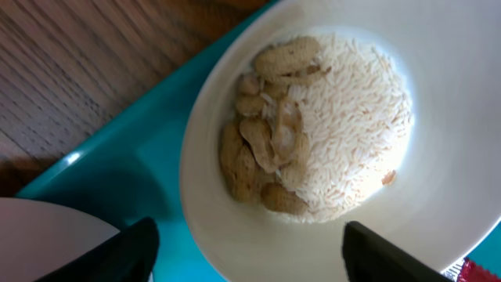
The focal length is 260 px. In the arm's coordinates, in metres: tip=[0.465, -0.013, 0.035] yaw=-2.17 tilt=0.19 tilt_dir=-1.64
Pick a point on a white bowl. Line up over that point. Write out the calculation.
White bowl: pixel (434, 214)
Going straight down, the gripper lands at: (241, 198)
Error right in the picture ≈ 0.081 m
Error up in the picture ≈ -0.002 m
Picture right, in the arm's axes = (cos(yaw), sin(yaw)) = (cos(-2.17), sin(-2.17)) = (-0.564, -0.826)
Picture up, in the arm's axes = (-sin(yaw), cos(yaw)) = (0.826, -0.564)
Move = error right × picture right + error up × picture up = 0.081 × (-0.564, -0.826) + (-0.002) × (0.826, -0.564) = (-0.047, -0.066) m
New position = tip + move = (0.465, -0.013) + (-0.047, -0.066) = (0.418, -0.079) m
Distance to move = √((-0.047)² + (-0.066)²) = 0.081 m
Lined up before the move (within 0.02 m)? 0.081 ≥ 0.02, so no
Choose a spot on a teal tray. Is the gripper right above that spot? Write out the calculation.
Teal tray: pixel (113, 180)
Going straight down, the gripper lands at: (241, 198)
Error right in the picture ≈ -0.060 m
Error up in the picture ≈ 0.004 m
Picture right, in the arm's axes = (cos(yaw), sin(yaw)) = (cos(-2.17), sin(-2.17)) = (-0.564, -0.826)
Picture up, in the arm's axes = (-sin(yaw), cos(yaw)) = (0.826, -0.564)
Move = error right × picture right + error up × picture up = -0.060 × (-0.564, -0.826) + 0.004 × (0.826, -0.564) = (0.037, 0.047) m
New position = tip + move = (0.465, -0.013) + (0.037, 0.047) = (0.502, 0.034) m
Distance to move = √(0.037² + 0.047²) = 0.060 m
Lined up (within 0.02 m)? 0.060 ≥ 0.02, so no
